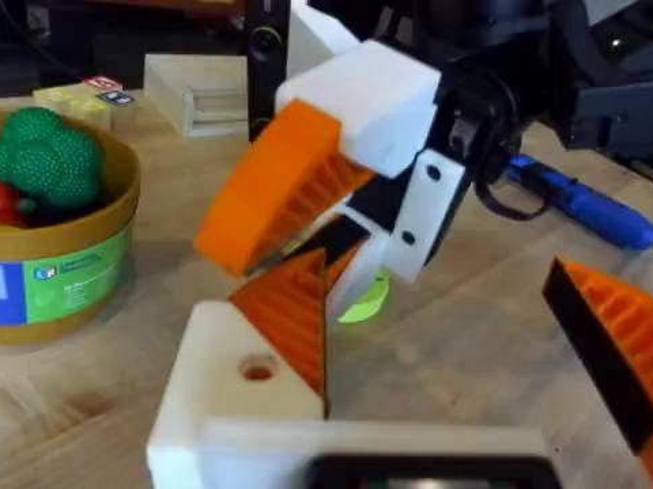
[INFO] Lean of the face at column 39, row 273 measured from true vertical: 6°
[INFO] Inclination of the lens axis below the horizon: 35°
